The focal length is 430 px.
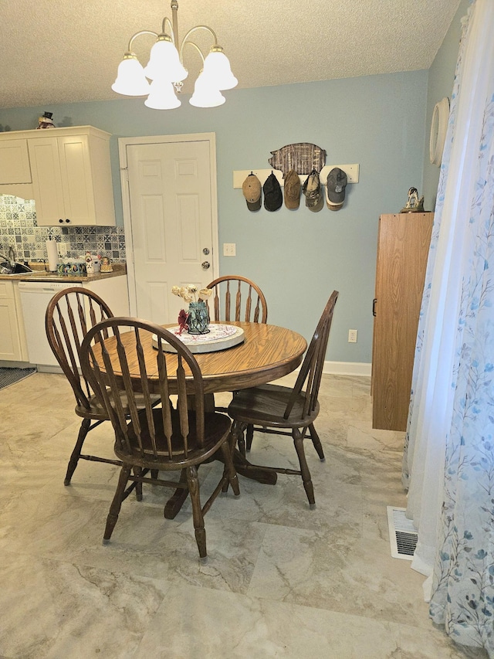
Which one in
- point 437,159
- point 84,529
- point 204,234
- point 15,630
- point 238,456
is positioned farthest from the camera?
point 204,234

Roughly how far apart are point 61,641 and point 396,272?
7.30 ft

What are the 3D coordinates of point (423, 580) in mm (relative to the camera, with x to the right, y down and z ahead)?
(638, 907, 1546)

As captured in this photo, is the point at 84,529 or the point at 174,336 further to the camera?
the point at 84,529

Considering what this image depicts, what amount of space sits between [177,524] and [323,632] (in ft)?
2.50

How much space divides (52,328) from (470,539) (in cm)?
186

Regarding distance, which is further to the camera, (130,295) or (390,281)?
(130,295)

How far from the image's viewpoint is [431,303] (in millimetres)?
1754

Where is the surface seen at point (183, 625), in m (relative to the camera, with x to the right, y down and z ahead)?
(-0.21, 0.96, 1.38)

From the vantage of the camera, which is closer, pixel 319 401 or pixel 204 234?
pixel 319 401

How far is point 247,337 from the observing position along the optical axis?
86.4 inches

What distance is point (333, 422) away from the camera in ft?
9.41

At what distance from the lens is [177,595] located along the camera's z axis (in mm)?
1496

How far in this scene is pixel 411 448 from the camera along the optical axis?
6.68 ft

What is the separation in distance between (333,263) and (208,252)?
1.13 metres

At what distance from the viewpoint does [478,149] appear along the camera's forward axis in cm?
132

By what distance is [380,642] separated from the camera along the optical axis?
131 centimetres

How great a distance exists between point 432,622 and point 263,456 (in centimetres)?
121

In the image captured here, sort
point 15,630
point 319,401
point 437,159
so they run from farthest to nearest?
point 319,401 → point 437,159 → point 15,630

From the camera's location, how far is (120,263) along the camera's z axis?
4.15 metres

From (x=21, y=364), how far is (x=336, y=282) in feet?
9.82

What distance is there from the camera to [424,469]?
176 cm

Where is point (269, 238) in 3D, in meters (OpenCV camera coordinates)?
(0.20, -0.81, 3.78)
